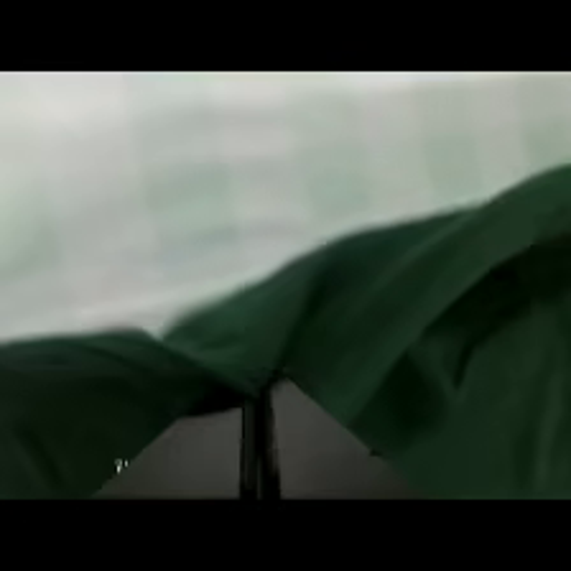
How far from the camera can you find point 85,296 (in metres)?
0.249

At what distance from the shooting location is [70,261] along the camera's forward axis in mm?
246

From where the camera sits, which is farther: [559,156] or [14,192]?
[559,156]

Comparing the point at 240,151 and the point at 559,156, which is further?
the point at 559,156

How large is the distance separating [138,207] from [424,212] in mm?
156

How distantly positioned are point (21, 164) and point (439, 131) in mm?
216

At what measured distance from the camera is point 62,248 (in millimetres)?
245

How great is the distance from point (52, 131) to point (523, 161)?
26.7 centimetres

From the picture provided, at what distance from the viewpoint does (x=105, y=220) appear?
253 mm

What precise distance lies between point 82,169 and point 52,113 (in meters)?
0.025

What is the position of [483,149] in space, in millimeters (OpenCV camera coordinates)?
(124, -84, 349)

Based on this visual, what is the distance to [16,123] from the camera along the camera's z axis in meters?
0.239

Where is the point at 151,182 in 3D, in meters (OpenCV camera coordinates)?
(-0.049, -0.049, 0.262)

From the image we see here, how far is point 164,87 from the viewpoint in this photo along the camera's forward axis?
10.46 inches

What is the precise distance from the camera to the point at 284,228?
11.45 inches

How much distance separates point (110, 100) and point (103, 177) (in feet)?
0.107

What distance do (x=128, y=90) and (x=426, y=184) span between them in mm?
164

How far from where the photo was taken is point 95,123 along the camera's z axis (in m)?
0.252

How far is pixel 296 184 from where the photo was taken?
0.294 metres

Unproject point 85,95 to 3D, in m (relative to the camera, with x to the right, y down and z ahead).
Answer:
(-0.074, -0.082, 0.251)

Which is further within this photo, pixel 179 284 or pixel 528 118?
pixel 528 118
